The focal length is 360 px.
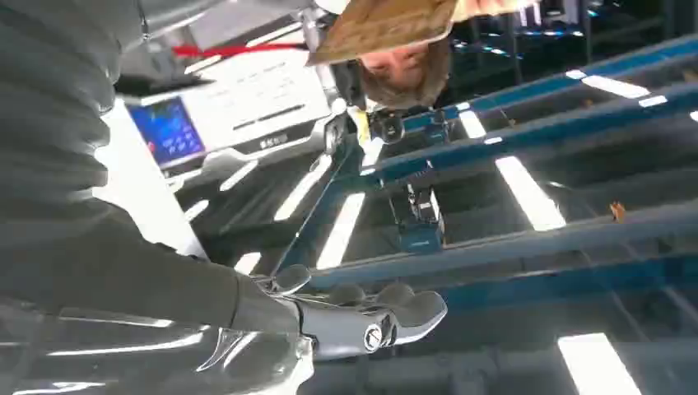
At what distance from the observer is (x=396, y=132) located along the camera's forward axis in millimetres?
2189

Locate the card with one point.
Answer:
(387, 25)

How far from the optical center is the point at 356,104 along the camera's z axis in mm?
2004
